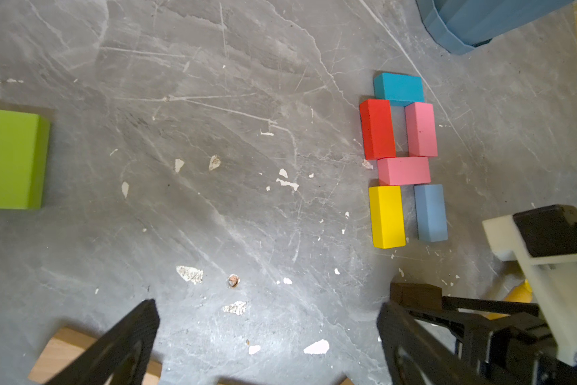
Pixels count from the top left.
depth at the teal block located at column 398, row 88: 0.260 meters
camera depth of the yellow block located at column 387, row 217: 0.239 meters
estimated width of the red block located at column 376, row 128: 0.034 meters
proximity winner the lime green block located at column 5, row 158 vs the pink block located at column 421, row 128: the lime green block
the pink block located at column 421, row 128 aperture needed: 0.033 meters
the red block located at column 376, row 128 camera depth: 0.246 meters
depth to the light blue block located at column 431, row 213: 0.260 meters
